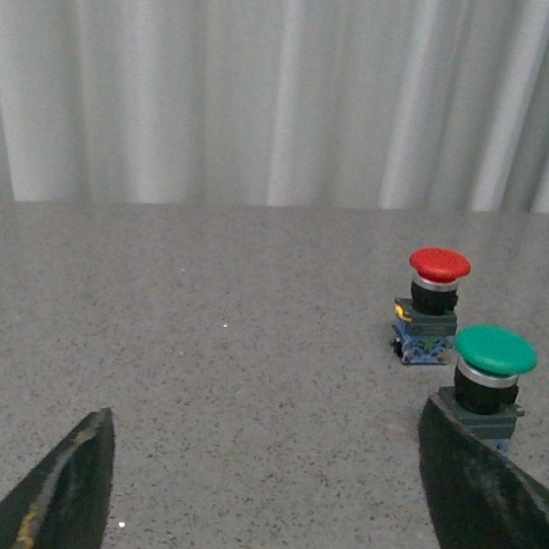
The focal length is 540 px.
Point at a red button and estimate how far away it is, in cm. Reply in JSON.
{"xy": [438, 265], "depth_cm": 34.8}
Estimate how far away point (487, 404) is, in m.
0.27
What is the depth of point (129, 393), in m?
0.35
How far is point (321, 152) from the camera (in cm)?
65.9
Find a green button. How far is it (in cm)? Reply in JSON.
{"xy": [495, 350], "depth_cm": 26.4}
